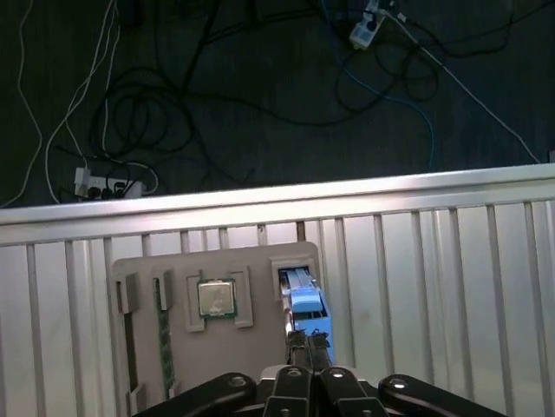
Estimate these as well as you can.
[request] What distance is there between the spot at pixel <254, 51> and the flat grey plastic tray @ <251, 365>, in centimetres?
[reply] 107.5 centimeters
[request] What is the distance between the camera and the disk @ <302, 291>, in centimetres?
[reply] 20.0 centimeters
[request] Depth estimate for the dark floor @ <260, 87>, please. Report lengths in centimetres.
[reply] 115.8 centimeters
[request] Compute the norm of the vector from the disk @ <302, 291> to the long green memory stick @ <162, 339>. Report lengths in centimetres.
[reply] 18.4 centimeters
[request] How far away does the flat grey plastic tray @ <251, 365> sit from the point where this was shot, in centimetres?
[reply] 33.9 centimeters
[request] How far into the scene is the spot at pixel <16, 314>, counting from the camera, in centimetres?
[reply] 34.3 centimeters
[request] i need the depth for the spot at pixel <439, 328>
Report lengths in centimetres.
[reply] 34.9 centimeters
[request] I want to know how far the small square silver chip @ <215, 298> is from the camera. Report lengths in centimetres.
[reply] 32.8 centimeters
